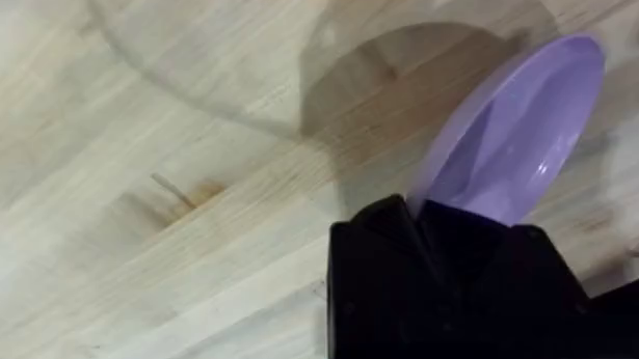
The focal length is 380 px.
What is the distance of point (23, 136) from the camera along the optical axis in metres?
0.283

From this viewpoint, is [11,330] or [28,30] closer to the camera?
[28,30]

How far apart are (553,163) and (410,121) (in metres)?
0.102

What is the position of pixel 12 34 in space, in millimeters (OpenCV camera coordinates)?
(-198, -93, 246)

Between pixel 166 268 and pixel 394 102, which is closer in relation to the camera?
pixel 394 102

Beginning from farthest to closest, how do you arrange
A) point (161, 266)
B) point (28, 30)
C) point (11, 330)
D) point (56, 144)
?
1. point (11, 330)
2. point (161, 266)
3. point (56, 144)
4. point (28, 30)

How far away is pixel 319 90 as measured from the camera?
0.279 meters

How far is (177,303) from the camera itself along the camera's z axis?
38.8 cm

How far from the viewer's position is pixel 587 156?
32.7cm

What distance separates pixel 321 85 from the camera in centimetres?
27.8

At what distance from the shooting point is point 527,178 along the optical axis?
245mm

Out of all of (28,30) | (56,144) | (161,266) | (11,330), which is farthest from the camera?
(11,330)

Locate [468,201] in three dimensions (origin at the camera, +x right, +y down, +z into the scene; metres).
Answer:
(0.090, 0.014, 0.229)

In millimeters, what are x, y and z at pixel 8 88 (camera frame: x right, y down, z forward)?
(-215, -63, 264)

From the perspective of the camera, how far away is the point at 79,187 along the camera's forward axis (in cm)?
30.9

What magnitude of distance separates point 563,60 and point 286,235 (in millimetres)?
248

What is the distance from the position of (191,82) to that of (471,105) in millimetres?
189

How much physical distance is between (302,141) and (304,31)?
0.083m

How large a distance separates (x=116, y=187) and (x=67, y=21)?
0.127 meters

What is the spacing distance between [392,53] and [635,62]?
187 mm

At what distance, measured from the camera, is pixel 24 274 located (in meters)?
0.354

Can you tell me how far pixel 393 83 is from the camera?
280 millimetres

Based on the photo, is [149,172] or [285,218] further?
[285,218]
